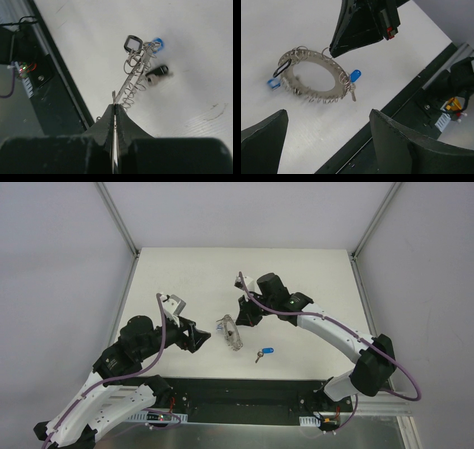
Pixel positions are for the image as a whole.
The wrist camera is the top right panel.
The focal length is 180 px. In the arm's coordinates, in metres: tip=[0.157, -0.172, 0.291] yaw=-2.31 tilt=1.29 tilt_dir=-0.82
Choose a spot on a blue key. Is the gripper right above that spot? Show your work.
Blue key: at (273, 84)
Spot straight below the gripper: (296, 147)
Gap right in the image ≈ -0.066 m
Gap up in the image ≈ 0.141 m
Image right, in the arm's axes = (cos(yaw), sin(yaw)) = (cos(-2.31), sin(-2.31)) = (-0.674, -0.739)
Image up, in the arm's axes = (-sin(yaw), cos(yaw)) = (0.739, -0.674)
Move = gap right × image right + gap up × image up = -0.066 × (-0.674, -0.739) + 0.141 × (0.739, -0.674) = (0.149, -0.046) m
Goal = tip + move = (0.157, -0.172) + (0.149, -0.046) = (0.306, -0.218) m
Distance to move = √(0.149² + (-0.046)²) = 0.156 m
Lined up (within 0.02 m)? 0.156 ≥ 0.02, so no
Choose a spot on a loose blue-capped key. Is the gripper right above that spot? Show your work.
Loose blue-capped key: at (355, 75)
Spot straight below the gripper: (296, 147)
Gap right in the image ≈ 0.143 m
Gap up in the image ≈ 0.192 m
Image right, in the arm's axes = (cos(yaw), sin(yaw)) = (cos(-2.31), sin(-2.31)) = (-0.674, -0.739)
Image up, in the arm's axes = (-sin(yaw), cos(yaw)) = (0.739, -0.674)
Move = gap right × image right + gap up × image up = 0.143 × (-0.674, -0.739) + 0.192 × (0.739, -0.674) = (0.046, -0.235) m
Goal = tip + move = (0.157, -0.172) + (0.046, -0.235) = (0.203, -0.407) m
Distance to move = √(0.046² + (-0.235)²) = 0.239 m
Lined up (within 0.02 m)? 0.239 ≥ 0.02, so no
